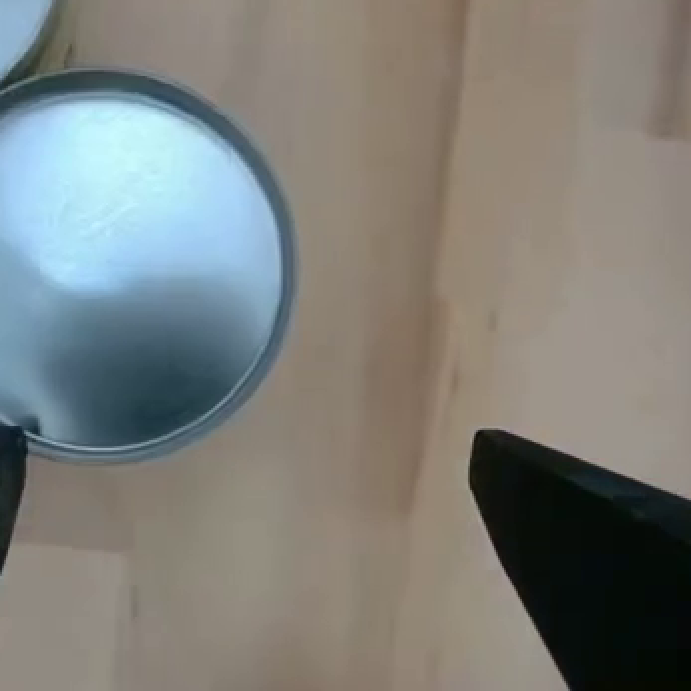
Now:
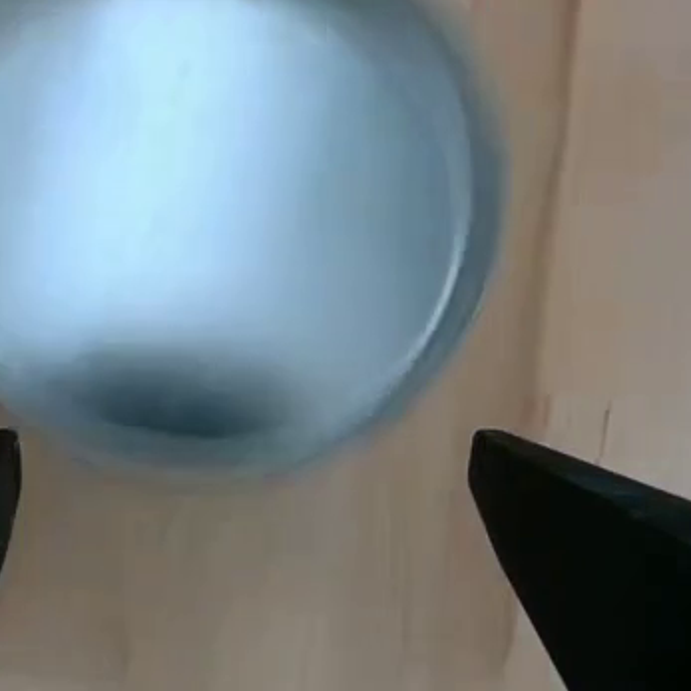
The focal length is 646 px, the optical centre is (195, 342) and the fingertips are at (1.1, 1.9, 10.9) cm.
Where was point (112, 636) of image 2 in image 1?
[121, 523]
